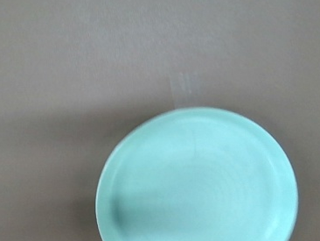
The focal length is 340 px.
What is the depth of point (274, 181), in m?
0.310
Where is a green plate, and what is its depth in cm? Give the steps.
Position in the image: (197, 200)
Opposite edges: (95, 202), (297, 202)
Size in the image = 297 − 95 = 202 px
Physical size ≈ 18.5 cm
Distance from the camera = focal length × physical size ÷ size in the image = 340 × 18.5 ÷ 202 = 31.1 cm
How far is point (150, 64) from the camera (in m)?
0.292
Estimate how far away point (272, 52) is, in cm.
28.7
